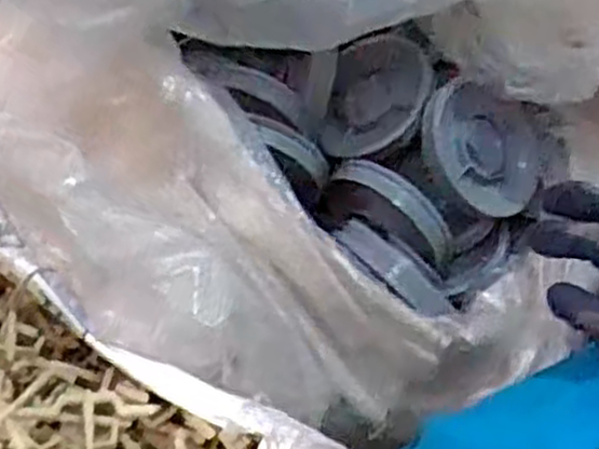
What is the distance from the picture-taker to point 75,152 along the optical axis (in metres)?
0.62

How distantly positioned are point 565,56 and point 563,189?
0.27 meters

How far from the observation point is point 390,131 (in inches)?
31.34

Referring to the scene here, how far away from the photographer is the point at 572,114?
79.5cm

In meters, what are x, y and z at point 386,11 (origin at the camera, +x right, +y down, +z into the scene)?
(0.074, -0.180, 0.705)

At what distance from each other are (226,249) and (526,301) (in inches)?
12.17

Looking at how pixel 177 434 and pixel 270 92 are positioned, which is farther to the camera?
pixel 270 92

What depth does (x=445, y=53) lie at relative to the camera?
78.4 cm

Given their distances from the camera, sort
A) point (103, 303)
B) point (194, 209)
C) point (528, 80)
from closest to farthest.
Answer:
point (103, 303), point (194, 209), point (528, 80)

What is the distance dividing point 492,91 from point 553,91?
6.5cm

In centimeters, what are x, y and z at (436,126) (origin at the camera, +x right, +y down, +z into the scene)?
(13.1, -9.3, 79.7)

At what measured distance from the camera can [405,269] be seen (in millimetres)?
716

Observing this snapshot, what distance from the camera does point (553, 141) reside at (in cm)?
80.8

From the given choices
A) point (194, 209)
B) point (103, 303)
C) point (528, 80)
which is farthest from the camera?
point (528, 80)

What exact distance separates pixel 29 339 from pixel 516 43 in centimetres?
48.8

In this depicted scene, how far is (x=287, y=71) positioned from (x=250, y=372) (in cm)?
28.8

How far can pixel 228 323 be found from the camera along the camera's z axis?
24.58 inches

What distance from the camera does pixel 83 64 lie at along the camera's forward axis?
0.60m

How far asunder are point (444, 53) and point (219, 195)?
26.5 cm

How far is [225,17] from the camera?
665 mm

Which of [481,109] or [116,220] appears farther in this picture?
[481,109]

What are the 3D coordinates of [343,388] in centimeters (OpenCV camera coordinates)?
(3.6, 13.1, 67.9)
